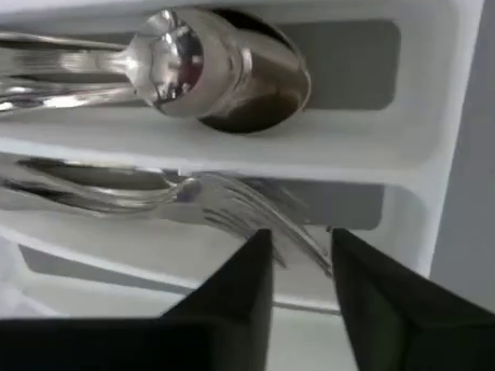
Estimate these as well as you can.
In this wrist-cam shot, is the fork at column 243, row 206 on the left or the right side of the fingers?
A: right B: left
B: left

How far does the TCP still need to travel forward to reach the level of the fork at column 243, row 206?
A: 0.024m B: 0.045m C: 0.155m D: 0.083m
B: 0.045m

